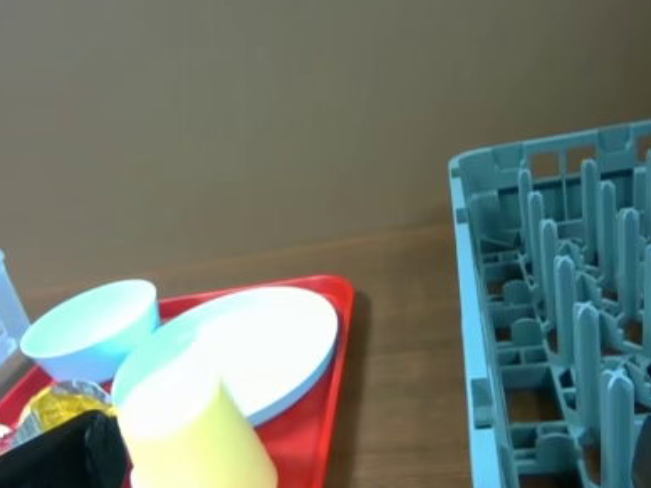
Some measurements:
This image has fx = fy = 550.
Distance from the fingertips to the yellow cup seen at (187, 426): twenty-one centimetres.
